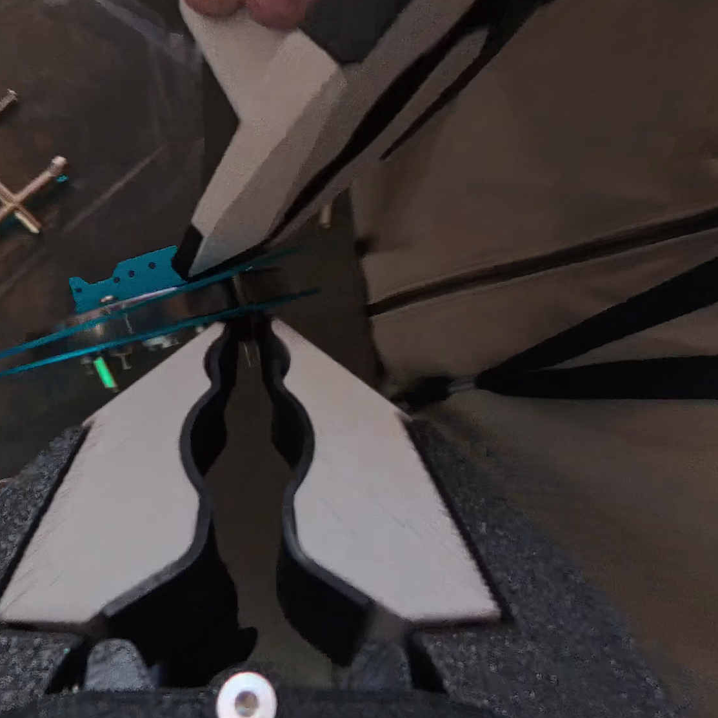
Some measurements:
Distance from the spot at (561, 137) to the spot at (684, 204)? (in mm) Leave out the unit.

54

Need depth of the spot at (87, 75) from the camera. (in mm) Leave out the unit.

223

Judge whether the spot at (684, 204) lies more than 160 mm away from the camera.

Yes.

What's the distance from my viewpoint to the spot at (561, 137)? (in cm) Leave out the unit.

23.9

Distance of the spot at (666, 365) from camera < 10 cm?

No.

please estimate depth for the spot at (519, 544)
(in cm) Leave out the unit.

7.8

